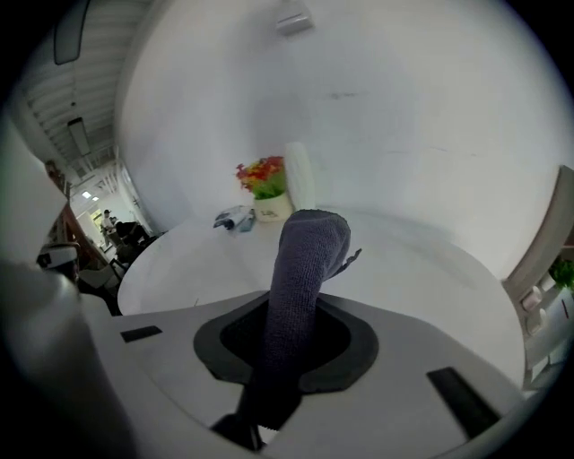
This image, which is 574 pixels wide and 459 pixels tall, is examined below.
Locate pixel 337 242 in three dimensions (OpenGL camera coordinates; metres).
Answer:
(0.040, -0.013, -0.107)

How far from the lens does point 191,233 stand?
1.645ft

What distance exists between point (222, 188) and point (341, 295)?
63.4 cm

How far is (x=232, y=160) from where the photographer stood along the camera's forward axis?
0.488 metres

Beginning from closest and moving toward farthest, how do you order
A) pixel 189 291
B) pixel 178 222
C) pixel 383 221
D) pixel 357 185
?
pixel 189 291 < pixel 383 221 < pixel 357 185 < pixel 178 222

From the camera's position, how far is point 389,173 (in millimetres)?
301

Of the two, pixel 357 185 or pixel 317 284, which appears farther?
pixel 357 185

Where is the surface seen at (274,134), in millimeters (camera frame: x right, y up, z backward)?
(-41, 283, -370)

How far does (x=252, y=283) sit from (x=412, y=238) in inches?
14.32

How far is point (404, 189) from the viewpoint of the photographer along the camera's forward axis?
0.302 metres

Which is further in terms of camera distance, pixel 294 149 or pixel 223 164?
pixel 223 164

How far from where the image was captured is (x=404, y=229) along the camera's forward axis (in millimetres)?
273

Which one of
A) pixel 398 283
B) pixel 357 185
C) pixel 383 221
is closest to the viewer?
pixel 398 283

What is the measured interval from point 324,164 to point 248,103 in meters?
0.312

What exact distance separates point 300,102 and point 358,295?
1.513 ft

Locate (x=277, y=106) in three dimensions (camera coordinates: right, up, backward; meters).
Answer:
(-0.031, 0.346, -0.316)

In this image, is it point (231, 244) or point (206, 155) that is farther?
point (206, 155)

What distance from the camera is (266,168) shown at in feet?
1.112

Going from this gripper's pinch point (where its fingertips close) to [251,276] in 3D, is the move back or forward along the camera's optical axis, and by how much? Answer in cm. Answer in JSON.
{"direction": "forward", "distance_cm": 16.0}

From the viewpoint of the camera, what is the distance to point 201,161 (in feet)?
1.838

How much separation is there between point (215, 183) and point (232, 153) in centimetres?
20.4

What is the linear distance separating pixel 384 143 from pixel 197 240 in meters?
0.648

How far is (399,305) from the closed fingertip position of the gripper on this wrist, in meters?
0.191

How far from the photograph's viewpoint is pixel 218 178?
575mm

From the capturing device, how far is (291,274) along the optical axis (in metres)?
0.089

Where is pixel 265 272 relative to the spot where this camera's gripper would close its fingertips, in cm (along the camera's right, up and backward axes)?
(-4.1, -4.3, -16.2)

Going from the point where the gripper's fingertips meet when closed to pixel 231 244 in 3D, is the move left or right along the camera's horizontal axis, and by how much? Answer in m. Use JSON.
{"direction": "left", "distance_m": 0.157}
